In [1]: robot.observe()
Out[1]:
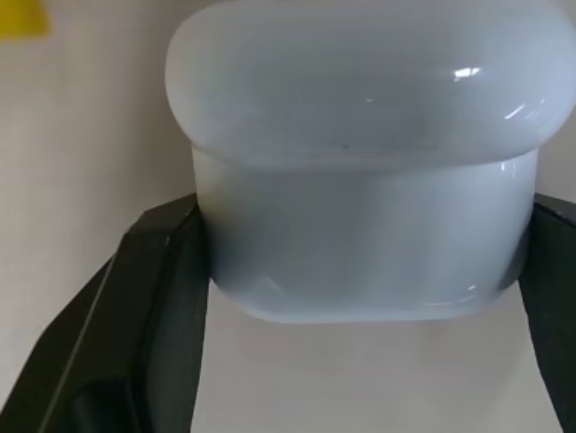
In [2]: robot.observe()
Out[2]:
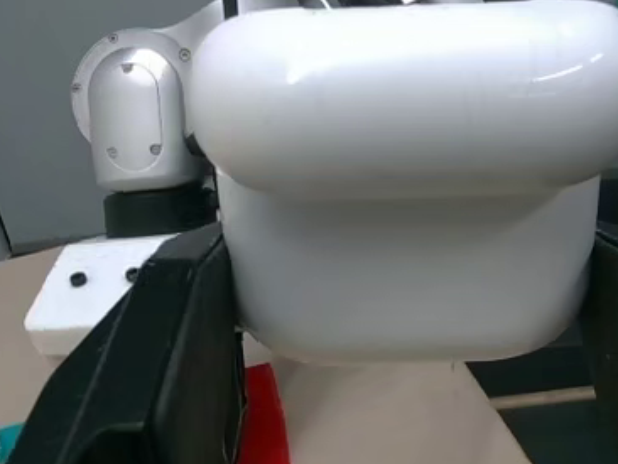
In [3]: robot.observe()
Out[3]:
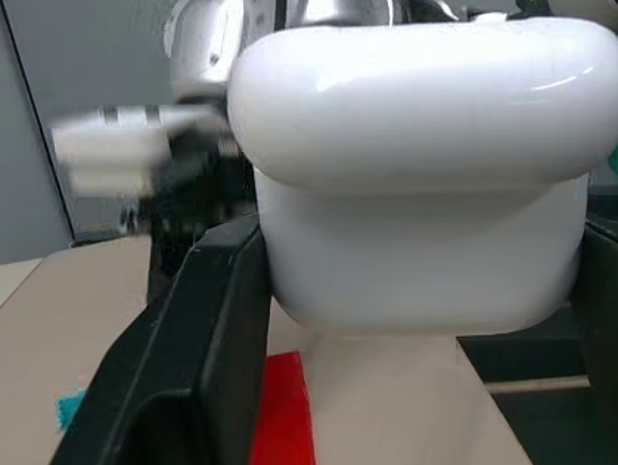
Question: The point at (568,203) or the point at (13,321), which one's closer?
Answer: the point at (568,203)

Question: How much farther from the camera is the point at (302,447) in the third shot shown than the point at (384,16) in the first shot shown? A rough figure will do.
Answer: 23 centimeters

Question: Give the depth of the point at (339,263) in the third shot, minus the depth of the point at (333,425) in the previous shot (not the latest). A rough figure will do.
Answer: -24 centimeters

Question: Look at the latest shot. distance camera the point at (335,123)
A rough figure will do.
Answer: approx. 7 centimeters

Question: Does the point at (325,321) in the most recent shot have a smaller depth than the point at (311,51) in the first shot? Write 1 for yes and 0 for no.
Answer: 0

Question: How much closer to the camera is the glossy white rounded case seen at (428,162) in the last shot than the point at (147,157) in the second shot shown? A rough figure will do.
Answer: 21 centimeters

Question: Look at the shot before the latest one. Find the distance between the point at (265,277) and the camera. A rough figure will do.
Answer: approx. 9 centimeters

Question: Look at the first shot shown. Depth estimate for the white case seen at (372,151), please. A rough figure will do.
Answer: approx. 7 centimeters

